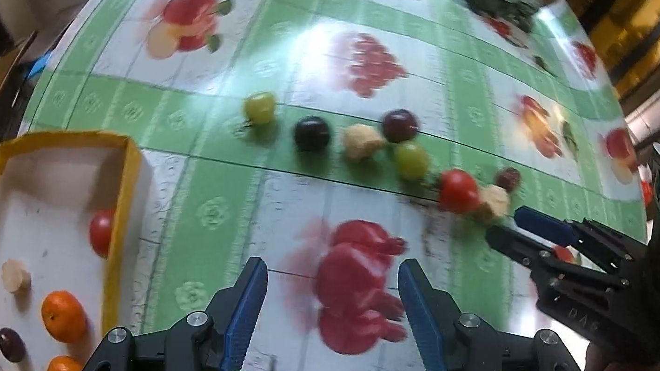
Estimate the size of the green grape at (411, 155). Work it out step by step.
Real size ≈ 2.9 cm
Edges: (408, 141), (417, 180)
Apparent size = √((417 - 408)² + (180 - 141)²) = 40 px
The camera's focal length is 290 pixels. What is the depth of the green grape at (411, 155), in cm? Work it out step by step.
Depth = focal length × real size / apparent size = 290 × 2.9 / 40 = 21.0 cm
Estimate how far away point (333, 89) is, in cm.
23.2
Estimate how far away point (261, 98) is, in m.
0.197
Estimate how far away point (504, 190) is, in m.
0.203
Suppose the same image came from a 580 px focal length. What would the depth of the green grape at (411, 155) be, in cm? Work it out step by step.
Depth = focal length × real size / apparent size = 580 × 2.9 / 40 = 42.0 cm
